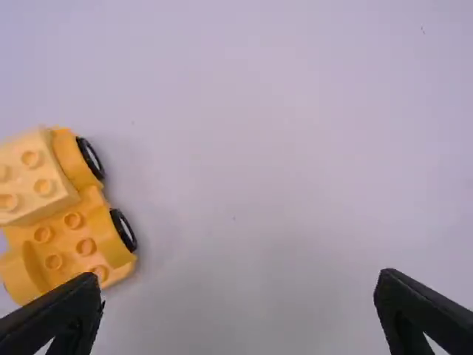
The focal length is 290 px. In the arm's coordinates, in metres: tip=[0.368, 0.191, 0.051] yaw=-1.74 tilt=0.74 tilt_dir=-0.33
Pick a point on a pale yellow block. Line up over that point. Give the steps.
Pale yellow block: pixel (33, 178)
Going straight down, the gripper lands at: (218, 276)
Offset right in the image ≈ -0.096 m
Offset up in the image ≈ 0.049 m
Image right, in the arm's axes = (cos(yaw), sin(yaw)) = (cos(-1.74), sin(-1.74)) = (-0.168, -0.986)
Image up, in the arm's axes = (-sin(yaw), cos(yaw)) = (0.986, -0.168)
Move = offset right × image right + offset up × image up = -0.096 × (-0.168, -0.986) + 0.049 × (0.986, -0.168) = (0.064, 0.086) m
New position = tip + move = (0.368, 0.191) + (0.064, 0.086) = (0.432, 0.277) m
Length of the move = √(0.064² + 0.086²) = 0.107 m
Lined up before moving (within 0.02 m)? 0.107 ≥ 0.02, so no
